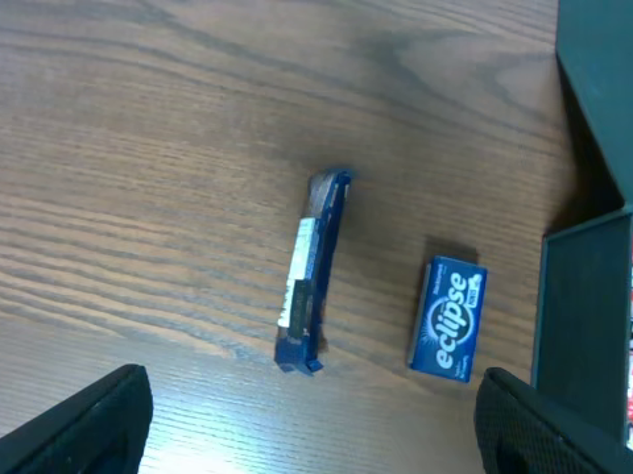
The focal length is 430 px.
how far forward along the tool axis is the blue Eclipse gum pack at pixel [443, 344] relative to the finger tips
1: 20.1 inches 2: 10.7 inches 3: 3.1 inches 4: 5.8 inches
4
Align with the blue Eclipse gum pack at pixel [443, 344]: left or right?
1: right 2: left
1
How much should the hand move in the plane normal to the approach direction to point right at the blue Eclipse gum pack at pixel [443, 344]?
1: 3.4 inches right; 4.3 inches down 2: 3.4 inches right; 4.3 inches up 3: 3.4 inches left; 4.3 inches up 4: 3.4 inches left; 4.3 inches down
1
